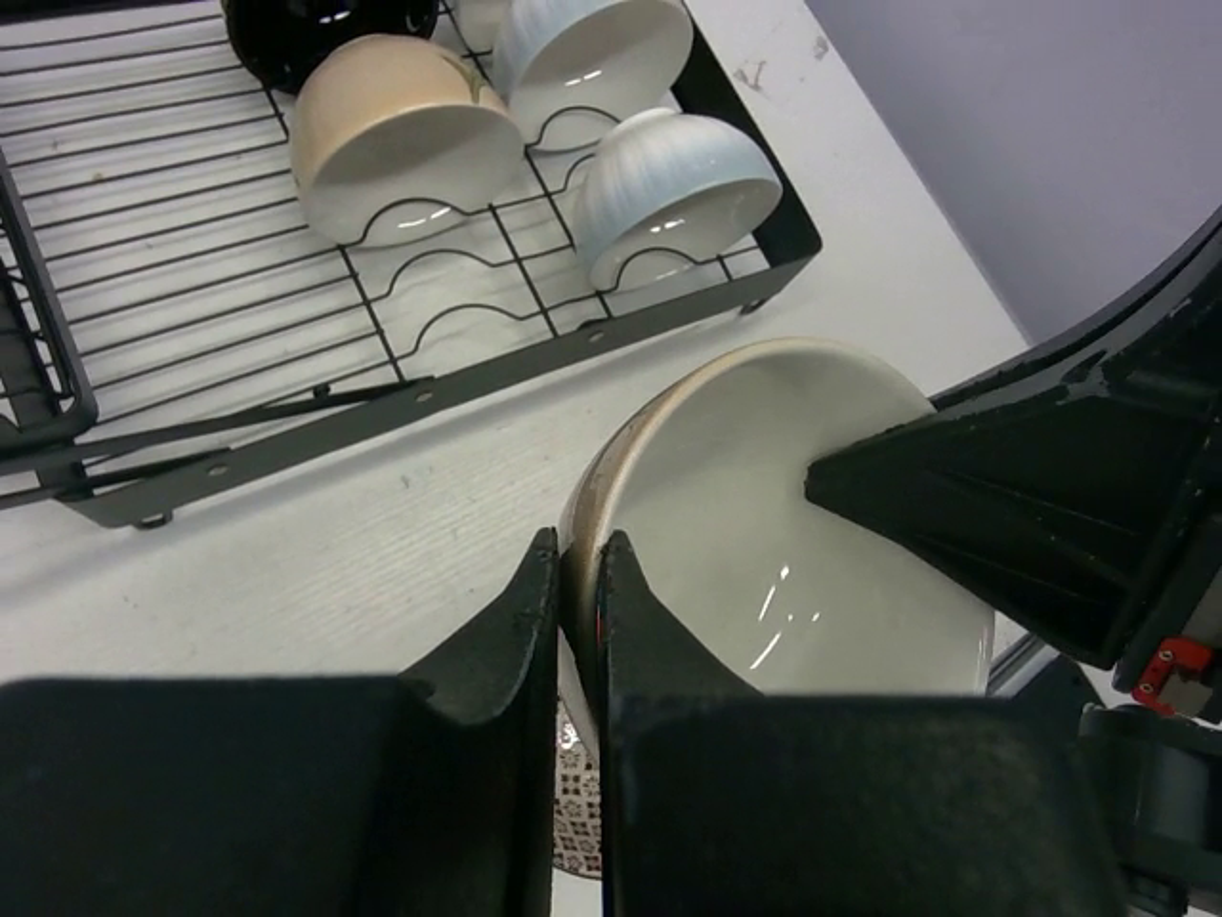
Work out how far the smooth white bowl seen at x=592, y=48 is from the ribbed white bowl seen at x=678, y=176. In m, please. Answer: 0.100 m.
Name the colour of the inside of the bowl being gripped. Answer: The inside of the bowl is off-white.
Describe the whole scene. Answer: A black gripper is holding a bowl by its rim over a white surface, with another black gripper reaching in from the right and touching the bowl. Behind it is a dark wire dish rack holding several tilted bowls, including pale blue and white ones, a peach one and a black item at the back. A plain greyish wall or surface is visible in the upper right.
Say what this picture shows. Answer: It shows black robot grippers handling a bowl next to a wire dish rack with several bowls in it.
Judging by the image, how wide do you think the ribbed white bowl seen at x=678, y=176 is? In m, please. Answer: 0.107 m.
